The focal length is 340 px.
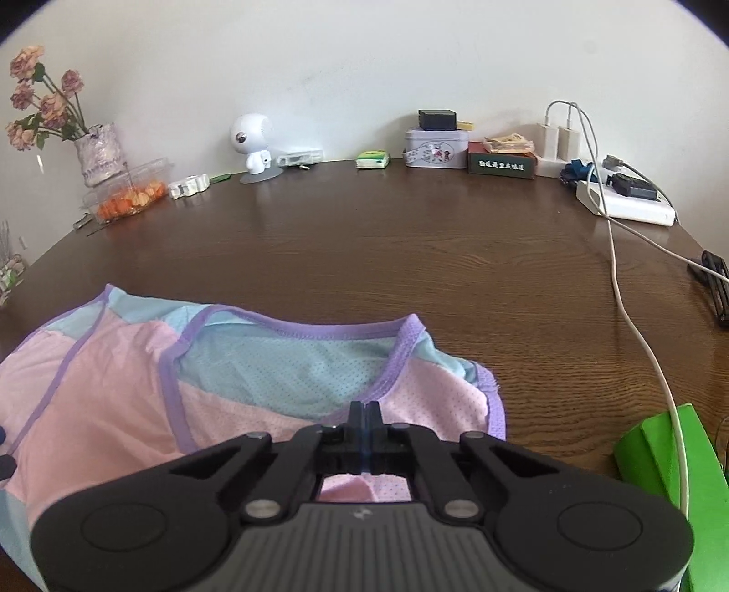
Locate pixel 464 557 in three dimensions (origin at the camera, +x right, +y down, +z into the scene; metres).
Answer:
(0.016, 0.037, 0.044)

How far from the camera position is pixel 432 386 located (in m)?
0.17

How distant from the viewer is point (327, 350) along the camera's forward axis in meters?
0.22

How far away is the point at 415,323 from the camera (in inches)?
8.31

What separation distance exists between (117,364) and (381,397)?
0.711 feet

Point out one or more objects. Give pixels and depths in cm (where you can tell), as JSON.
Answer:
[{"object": "white cable", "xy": [644, 343]}, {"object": "power strip", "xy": [623, 205], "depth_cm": 31.6}]

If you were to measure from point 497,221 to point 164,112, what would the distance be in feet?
2.55

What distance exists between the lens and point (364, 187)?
0.45 meters

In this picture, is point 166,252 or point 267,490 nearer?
point 267,490

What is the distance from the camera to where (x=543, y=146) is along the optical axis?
43.9cm

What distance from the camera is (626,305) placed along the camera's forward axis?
0.22 meters

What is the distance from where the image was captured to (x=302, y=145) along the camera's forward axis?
600mm

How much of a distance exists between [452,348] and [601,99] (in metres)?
0.57

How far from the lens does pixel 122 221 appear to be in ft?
1.88

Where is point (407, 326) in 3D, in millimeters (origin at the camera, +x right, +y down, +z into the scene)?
(27, -2, 209)

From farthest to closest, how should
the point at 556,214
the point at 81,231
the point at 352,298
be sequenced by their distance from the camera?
the point at 81,231
the point at 556,214
the point at 352,298

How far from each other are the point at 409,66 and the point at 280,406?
22.83 inches

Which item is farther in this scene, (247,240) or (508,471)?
(247,240)
